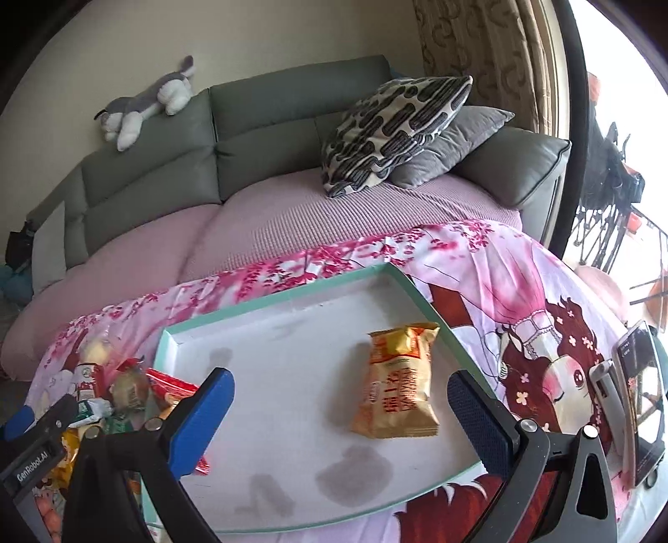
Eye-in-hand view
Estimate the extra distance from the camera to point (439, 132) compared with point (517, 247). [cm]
That's about 12.7 centimeters.
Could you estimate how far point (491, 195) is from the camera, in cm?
Close to 50.8 centimeters.
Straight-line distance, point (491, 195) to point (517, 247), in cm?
They're about 25.4 centimeters apart.
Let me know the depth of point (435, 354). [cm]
Close to 21.7 centimeters.
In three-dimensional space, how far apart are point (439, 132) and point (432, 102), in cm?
Straight line: 9.3 centimeters.
